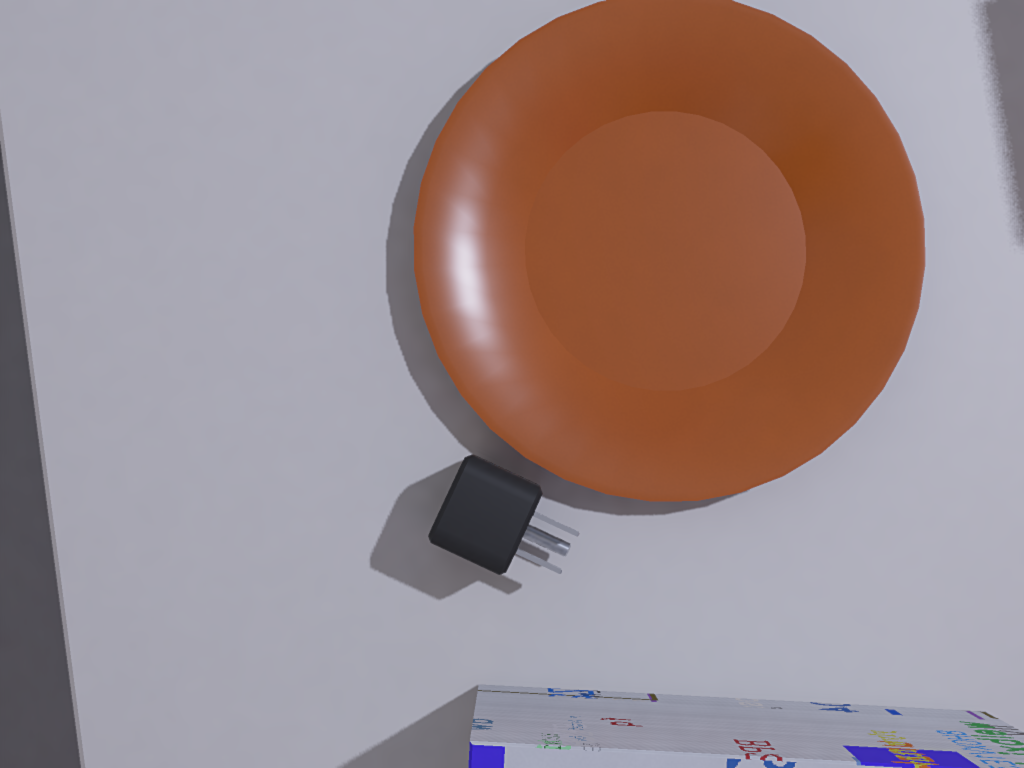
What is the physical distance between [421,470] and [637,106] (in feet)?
0.455

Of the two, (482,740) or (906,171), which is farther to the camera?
(906,171)

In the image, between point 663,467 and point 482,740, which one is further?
point 663,467

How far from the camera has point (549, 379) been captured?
473mm

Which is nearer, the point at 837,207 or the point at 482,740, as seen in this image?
the point at 482,740

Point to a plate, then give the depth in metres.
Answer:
(669,247), 0.480 metres

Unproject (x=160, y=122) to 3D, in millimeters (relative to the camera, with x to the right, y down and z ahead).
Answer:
(-116, -87, 487)

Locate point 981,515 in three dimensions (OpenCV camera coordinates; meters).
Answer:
(0.153, 0.043, 0.480)

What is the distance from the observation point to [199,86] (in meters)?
0.487

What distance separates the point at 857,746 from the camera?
40.4 cm

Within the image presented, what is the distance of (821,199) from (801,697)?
0.531 ft

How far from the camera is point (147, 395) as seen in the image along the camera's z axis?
482mm

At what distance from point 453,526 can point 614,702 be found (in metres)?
0.075

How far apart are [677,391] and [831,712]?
11.2 centimetres

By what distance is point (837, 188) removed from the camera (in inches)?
18.69

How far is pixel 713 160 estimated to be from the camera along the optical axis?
0.481 m

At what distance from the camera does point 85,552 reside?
48.0cm

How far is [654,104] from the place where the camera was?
0.481 metres
